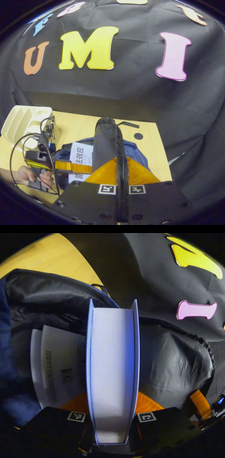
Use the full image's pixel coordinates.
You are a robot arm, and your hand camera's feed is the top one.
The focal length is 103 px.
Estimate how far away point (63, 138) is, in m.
0.524
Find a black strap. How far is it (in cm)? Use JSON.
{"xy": [127, 124], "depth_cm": 67.8}
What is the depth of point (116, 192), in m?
0.061
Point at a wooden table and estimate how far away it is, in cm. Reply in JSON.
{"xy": [76, 125], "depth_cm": 63.1}
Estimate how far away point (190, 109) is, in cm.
54.0
